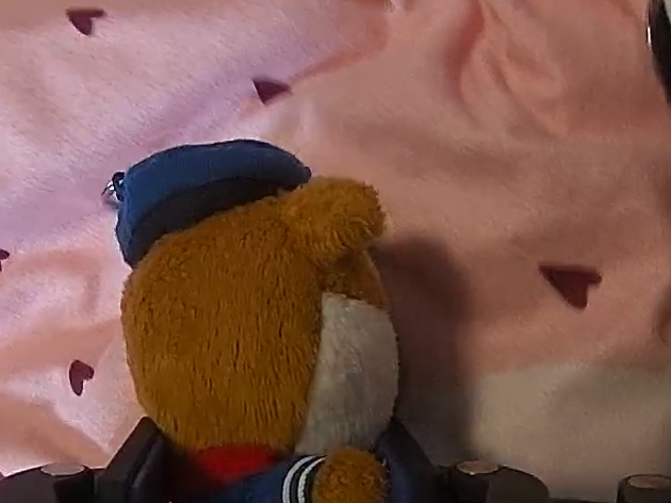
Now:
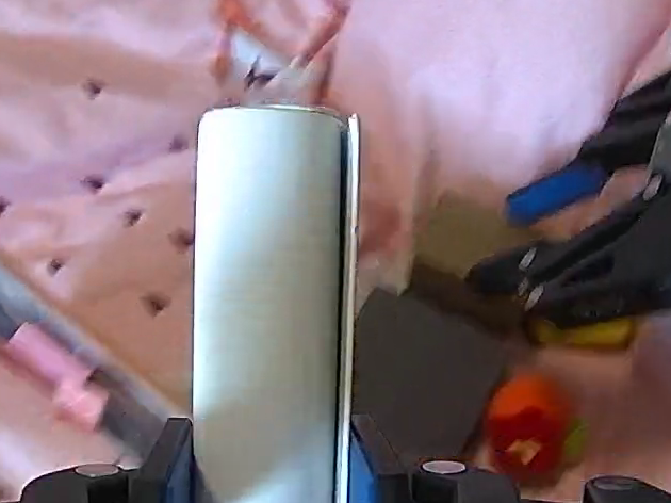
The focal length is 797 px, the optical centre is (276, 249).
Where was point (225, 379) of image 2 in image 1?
moved
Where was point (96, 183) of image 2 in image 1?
hidden
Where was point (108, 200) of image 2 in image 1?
hidden
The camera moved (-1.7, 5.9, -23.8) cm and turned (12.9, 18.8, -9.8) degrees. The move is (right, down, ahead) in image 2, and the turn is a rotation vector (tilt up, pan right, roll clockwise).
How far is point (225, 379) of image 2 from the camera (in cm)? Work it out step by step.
In image 1: it moved, so can't triangulate
Estimated depth ≈ 13.0 cm
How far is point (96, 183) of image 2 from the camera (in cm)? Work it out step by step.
In image 1: hidden, so can't triangulate
Estimated depth ≈ 46.2 cm
